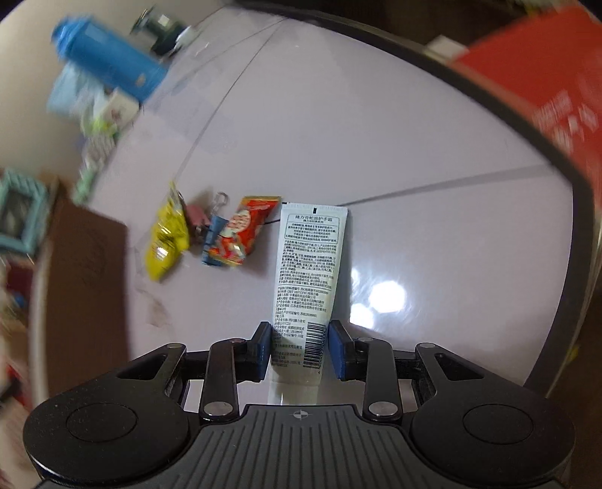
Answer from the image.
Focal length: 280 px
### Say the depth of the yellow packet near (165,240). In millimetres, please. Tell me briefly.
280 mm from the camera.

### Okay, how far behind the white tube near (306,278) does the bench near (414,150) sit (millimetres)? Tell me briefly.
37 mm farther.

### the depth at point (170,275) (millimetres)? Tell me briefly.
Close to 291 mm.

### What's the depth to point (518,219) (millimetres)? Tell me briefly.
I'd estimate 141 mm.

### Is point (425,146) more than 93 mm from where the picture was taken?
Yes.

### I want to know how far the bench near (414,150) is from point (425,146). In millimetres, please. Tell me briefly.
Estimated: 10 mm.

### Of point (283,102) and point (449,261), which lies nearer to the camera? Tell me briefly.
The closer one is point (449,261).

